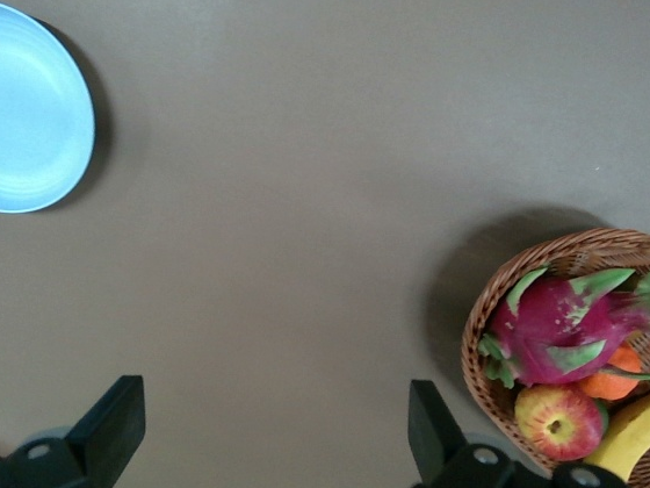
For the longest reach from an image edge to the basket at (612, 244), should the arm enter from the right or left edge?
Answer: left
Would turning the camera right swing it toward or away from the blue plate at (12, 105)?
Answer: away from
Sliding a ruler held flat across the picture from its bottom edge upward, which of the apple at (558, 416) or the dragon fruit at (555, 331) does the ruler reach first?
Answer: the apple
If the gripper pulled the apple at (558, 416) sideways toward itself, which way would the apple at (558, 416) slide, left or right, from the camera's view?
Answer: left
